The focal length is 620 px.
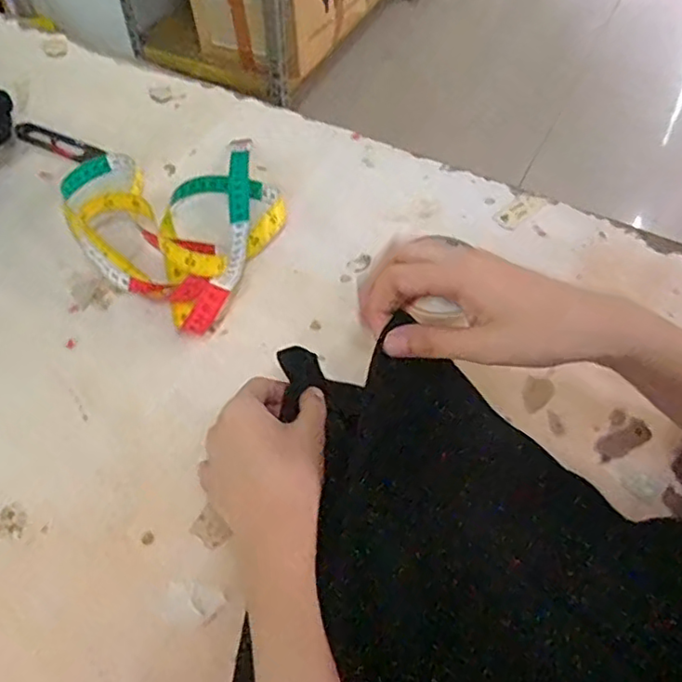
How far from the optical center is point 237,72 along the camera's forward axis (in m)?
1.694

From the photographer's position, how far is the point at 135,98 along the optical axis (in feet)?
2.171

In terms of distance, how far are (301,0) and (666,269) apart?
51.96 inches

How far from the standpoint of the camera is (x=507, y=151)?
233.9cm

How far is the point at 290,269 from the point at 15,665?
0.330 m

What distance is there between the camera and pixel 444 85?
2292 mm

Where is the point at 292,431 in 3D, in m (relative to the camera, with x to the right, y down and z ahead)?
(-0.029, 0.053, 0.369)

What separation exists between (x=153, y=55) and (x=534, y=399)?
1711 millimetres

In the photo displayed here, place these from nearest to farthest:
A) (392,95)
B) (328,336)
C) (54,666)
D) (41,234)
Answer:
(54,666)
(328,336)
(41,234)
(392,95)

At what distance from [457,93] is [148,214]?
6.621 ft

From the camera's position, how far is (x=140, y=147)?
0.619m

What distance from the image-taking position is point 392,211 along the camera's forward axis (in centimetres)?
56.0

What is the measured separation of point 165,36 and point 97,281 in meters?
1.456

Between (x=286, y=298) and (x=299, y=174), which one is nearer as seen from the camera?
(x=286, y=298)

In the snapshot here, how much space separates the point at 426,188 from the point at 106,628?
0.431 metres

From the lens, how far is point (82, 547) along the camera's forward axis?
393mm

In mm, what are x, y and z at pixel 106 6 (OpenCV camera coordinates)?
(-681, -970, 1813)

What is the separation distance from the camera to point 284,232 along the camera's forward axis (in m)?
0.542

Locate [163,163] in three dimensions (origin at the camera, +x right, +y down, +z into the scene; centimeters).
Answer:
(-17.1, -17.1, 60.1)

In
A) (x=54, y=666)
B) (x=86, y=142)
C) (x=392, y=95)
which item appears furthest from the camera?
(x=392, y=95)

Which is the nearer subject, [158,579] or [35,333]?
[158,579]

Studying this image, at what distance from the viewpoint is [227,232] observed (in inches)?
21.33

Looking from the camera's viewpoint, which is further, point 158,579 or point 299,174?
point 299,174
